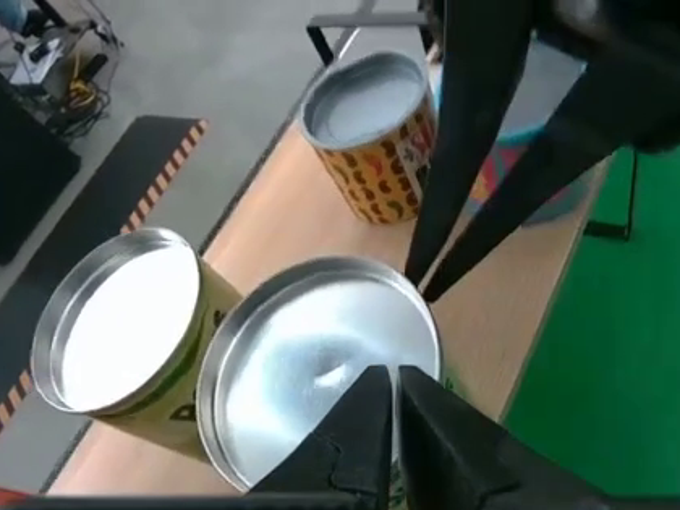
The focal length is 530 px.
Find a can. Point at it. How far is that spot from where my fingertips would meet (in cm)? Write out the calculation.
Where the fingertips would meet: at (393, 388), depth ≈ 11.0 cm
Can: at (140, 301), depth ≈ 17.2 cm
Ahead = object depth − fingertip depth = 17.2 − 11.0 = 6.2 cm
Right of the fingertips ≈ -7.7 cm
Down from the fingertips ≈ -1.7 cm
Distance = √(ahead² + right² + down²) = √(6.2² + (-7.7)² + (-1.7)²) = 10.0 cm
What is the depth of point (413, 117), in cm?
22.6
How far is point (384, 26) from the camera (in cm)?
31.8
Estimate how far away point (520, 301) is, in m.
0.227
